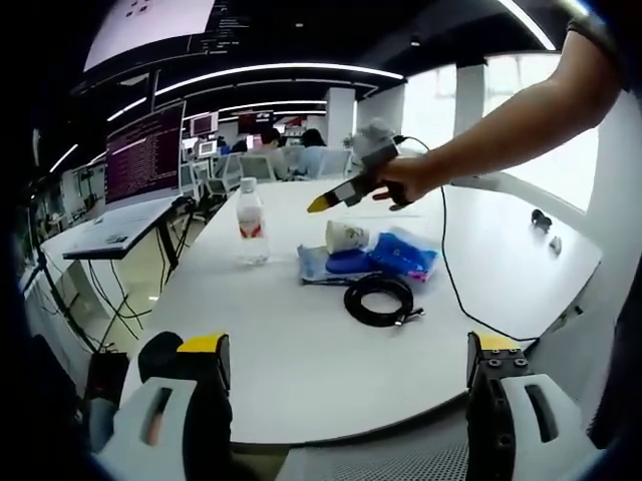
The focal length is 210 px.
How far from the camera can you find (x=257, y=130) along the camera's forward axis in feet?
9.228

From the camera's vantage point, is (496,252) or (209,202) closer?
(496,252)

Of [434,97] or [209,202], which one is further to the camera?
[434,97]

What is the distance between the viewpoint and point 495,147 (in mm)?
202

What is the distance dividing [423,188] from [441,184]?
0.029m

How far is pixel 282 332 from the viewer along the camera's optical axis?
28.2cm

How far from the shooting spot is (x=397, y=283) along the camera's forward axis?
366mm

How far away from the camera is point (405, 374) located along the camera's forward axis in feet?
0.740

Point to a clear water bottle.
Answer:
(251,221)

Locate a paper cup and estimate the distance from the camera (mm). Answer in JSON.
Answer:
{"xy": [346, 236], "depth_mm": 432}

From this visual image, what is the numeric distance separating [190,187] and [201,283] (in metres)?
2.436

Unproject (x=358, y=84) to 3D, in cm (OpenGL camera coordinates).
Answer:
(45.3, 427.9, -439.9)

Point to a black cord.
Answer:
[455,291]

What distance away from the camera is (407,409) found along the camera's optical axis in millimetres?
181

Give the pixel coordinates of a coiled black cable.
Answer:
[379,298]

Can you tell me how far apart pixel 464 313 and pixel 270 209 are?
67.8cm

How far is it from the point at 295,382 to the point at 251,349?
8.0 cm

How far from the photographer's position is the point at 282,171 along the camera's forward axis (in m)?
2.134

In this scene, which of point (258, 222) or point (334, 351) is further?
point (258, 222)

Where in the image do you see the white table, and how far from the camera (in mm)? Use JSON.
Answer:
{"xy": [301, 361], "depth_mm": 242}

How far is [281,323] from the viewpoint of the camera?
0.973 feet

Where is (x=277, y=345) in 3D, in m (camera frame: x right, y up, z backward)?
(-0.088, -0.134, -0.260)
